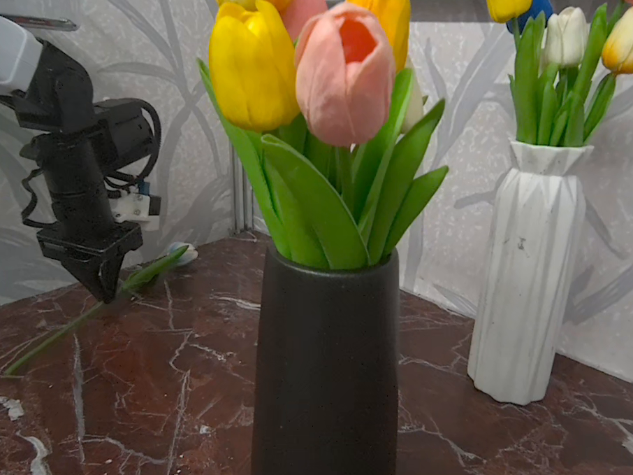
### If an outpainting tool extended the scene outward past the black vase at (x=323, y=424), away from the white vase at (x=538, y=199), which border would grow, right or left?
Left.

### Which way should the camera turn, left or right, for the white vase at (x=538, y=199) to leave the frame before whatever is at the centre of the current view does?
Left.

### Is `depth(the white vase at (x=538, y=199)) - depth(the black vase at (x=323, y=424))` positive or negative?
Positive.

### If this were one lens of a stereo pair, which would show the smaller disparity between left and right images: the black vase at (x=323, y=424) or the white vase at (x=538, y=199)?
The white vase.

